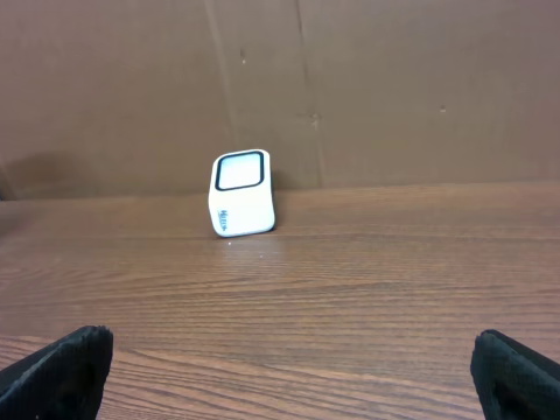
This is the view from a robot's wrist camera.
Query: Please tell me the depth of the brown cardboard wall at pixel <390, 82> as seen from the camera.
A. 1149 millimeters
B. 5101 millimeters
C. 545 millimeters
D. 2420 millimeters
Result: C. 545 millimeters
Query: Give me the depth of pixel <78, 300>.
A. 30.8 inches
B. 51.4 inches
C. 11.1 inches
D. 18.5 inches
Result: D. 18.5 inches
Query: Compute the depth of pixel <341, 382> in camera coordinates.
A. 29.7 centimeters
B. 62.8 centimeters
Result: A. 29.7 centimeters
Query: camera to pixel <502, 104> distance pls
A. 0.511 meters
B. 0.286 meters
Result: A. 0.511 meters
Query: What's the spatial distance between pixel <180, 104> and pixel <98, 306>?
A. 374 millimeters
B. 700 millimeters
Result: A. 374 millimeters
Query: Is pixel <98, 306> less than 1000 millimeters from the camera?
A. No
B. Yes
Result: B. Yes
